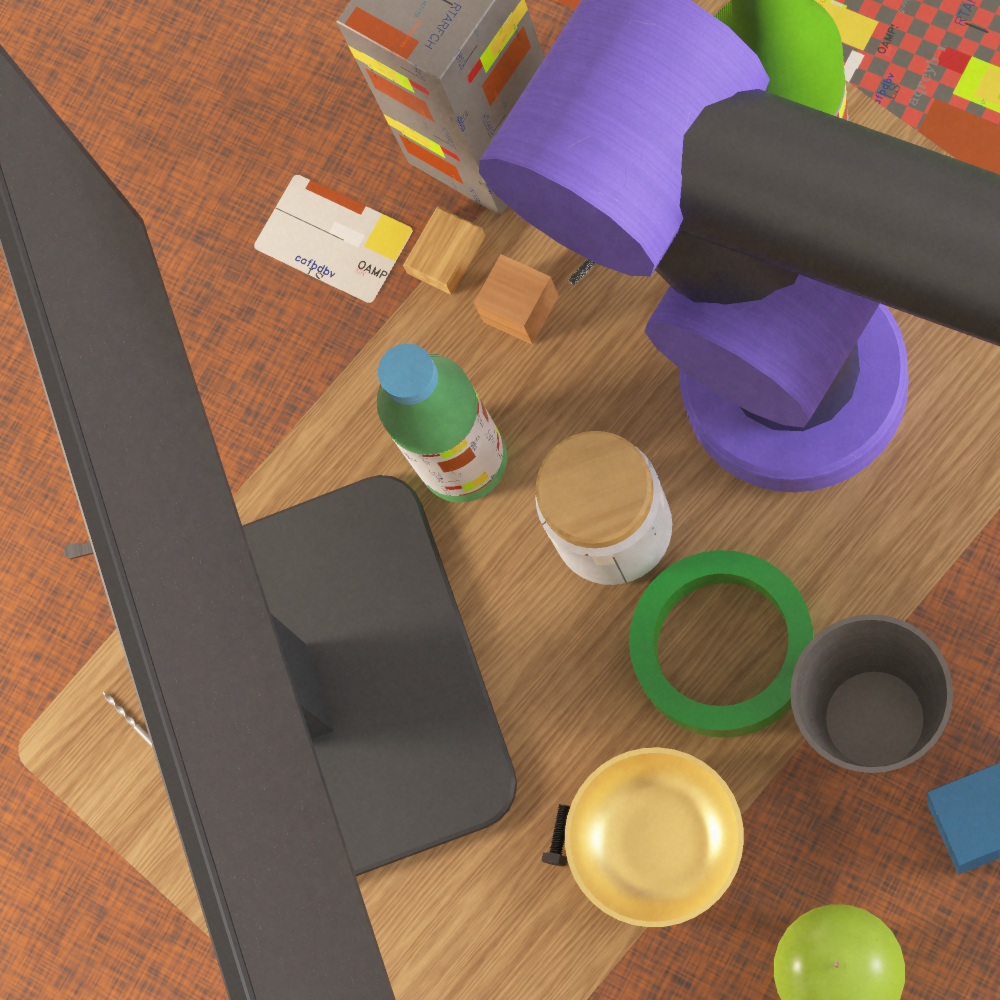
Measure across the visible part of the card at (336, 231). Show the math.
Physical size ~ 5.3 cm
Edge pixels: (315, 276), (351, 200)
Size in the image = sqrt((351 - 315)**2 + (276 - 200)**2) = 84 px
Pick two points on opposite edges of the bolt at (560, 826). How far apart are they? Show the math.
Physical size ~ 3.4 cm
Edge pixels: (553, 864), (565, 805)
Size in the image = sqrt((565 - 553)**2 + (864 - 805)**2) = 60 px
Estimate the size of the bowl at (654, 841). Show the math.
Physical size ~ 9.8 cm
Edge pixels: (654, 748), (654, 926)
Size in the image = 926 - 748 = 178 px
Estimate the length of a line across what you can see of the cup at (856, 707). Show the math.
Physical size ~ 8.4 cm
Edge pixels: (815, 749), (927, 638)
Size in the image = sqrt((927 - 815)**2 + (749 - 638)**2) = 158 px
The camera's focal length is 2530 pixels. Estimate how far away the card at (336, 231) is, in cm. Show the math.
Distance = focal length * physical size / size in the image = 2530 * 5.3 / 84 = 159.6 cm
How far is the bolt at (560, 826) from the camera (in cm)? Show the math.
Distance = focal length * physical size / size in the image = 2530 * 3.4 / 60 = 143.4 cm
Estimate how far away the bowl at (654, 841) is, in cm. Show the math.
Distance = focal length * physical size / size in the image = 2530 * 9.8 / 178 = 139.3 cm
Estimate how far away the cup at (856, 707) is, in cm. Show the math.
Distance = focal length * physical size / size in the image = 2530 * 8.4 / 158 = 134.5 cm
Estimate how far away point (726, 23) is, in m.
1.293
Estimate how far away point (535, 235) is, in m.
1.526
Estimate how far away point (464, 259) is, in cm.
151.5
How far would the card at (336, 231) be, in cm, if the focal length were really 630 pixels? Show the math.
Distance = focal length * physical size / size in the image = 630 * 5.3 / 84 = 39.8 cm
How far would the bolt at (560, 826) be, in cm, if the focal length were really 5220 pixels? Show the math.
Distance = focal length * physical size / size in the image = 5220 * 3.4 / 60 = 295.8 cm
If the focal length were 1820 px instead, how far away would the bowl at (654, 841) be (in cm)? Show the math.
Distance = focal length * physical size / size in the image = 1820 * 9.8 / 178 = 100.2 cm
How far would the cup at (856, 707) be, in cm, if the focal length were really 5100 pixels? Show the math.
Distance = focal length * physical size / size in the image = 5100 * 8.4 / 158 = 271.1 cm
